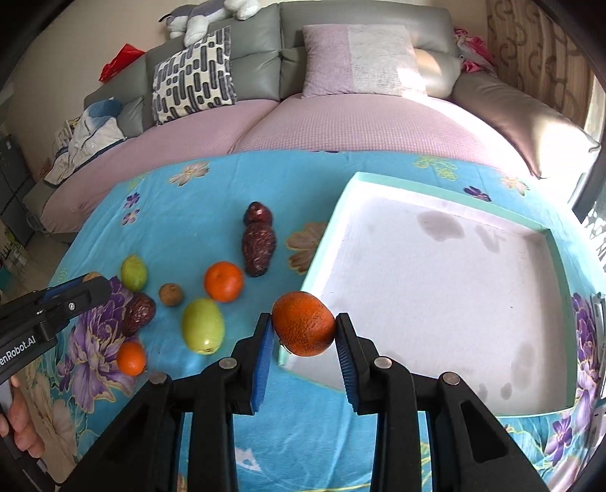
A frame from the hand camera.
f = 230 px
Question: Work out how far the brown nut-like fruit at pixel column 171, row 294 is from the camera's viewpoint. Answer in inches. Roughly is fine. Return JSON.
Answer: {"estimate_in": 8}

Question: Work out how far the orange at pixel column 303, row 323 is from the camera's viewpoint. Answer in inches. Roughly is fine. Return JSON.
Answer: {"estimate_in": 4}

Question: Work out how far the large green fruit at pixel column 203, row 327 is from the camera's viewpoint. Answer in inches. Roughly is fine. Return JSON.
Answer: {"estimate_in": 7}

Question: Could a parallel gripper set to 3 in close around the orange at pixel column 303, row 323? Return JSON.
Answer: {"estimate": true}

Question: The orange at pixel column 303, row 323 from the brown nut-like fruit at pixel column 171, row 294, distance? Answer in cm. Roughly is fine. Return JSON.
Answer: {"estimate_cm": 17}

